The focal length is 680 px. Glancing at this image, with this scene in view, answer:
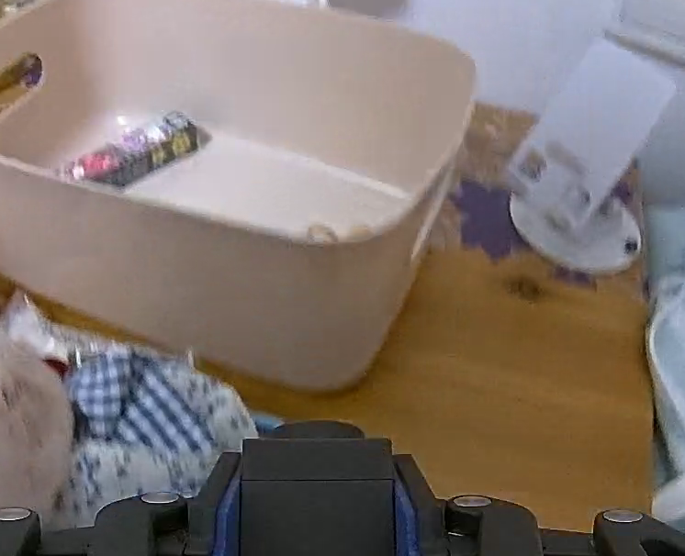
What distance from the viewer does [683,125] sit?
527mm

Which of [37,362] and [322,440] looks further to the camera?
[37,362]

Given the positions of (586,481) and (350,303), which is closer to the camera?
(350,303)

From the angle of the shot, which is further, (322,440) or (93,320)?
(93,320)

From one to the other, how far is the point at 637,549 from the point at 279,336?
235mm

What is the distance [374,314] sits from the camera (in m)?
0.31

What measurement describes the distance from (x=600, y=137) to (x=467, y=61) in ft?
0.31

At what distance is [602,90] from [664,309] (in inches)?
5.41

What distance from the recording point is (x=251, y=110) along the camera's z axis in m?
0.47

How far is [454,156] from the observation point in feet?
1.00

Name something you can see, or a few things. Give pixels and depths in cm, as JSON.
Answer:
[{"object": "black box", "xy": [318, 533], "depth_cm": 11.1}, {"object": "patterned packet", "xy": [130, 155], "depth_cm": 44.2}, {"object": "beige bin", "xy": [231, 256], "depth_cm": 27.1}]

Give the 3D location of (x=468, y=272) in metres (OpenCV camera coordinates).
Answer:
(0.078, -0.004, 0.421)

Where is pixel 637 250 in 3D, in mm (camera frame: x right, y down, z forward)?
(204, -21, 443)

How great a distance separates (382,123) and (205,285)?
0.629 feet

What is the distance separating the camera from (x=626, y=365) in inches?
14.79

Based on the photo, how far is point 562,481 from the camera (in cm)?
32.0

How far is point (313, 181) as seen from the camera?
460 millimetres

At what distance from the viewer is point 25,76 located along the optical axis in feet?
1.42
